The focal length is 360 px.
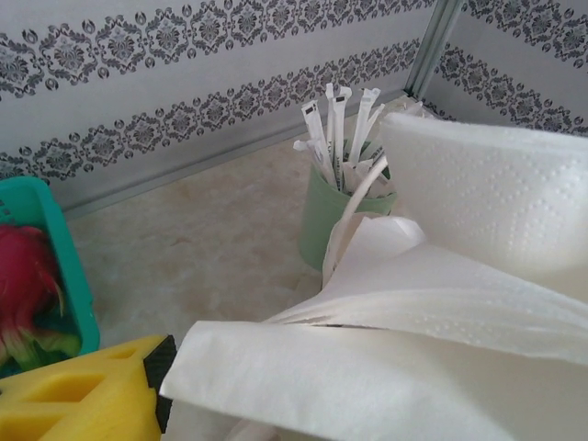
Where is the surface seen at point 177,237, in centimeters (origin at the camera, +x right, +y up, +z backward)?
(-15.8, -2.0, -51.8)

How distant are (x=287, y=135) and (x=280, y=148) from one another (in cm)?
5.5

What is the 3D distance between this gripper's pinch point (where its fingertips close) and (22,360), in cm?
38.6

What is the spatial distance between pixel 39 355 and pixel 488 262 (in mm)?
432

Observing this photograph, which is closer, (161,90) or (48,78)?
(48,78)

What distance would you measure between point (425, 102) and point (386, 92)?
0.114 meters

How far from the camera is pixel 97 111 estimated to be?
18.80 inches

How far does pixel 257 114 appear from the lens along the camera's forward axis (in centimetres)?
65.3

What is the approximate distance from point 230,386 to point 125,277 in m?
0.456

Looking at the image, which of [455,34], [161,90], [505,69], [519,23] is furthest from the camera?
[455,34]

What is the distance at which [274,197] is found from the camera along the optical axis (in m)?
0.585

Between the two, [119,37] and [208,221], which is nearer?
[119,37]

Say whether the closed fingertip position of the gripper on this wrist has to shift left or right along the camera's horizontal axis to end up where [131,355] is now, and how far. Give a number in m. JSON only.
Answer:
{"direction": "left", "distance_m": 0.036}

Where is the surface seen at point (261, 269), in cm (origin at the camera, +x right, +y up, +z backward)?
(-3.6, -6.3, -49.9)

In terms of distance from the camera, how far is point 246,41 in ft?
1.765

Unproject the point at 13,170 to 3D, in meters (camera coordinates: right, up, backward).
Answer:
(-0.358, 0.069, -0.465)

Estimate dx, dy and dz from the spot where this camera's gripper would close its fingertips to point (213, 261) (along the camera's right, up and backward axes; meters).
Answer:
(-0.103, -0.018, -0.406)

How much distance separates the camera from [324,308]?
76mm

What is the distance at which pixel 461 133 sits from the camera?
0.223ft

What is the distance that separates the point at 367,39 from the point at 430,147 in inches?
27.78

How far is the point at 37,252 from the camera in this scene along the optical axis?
39.1 cm

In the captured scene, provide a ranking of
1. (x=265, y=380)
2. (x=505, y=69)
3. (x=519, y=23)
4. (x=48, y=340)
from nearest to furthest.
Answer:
(x=265, y=380)
(x=48, y=340)
(x=519, y=23)
(x=505, y=69)

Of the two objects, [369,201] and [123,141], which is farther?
[123,141]

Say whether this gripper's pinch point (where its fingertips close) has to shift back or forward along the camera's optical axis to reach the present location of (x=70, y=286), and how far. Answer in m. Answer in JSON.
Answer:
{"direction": "forward", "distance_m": 0.251}

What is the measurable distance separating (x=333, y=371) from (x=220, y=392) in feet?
0.067

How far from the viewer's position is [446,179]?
74mm

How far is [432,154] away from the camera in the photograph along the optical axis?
0.242 feet
